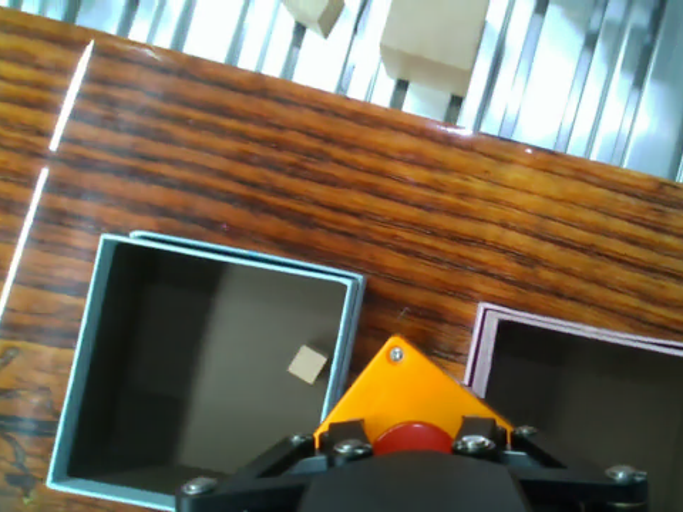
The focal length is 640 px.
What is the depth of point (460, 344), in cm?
44.6
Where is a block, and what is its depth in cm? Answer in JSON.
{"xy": [434, 27], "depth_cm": 40.3}
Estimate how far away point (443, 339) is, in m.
0.446
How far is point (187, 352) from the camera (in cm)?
44.0
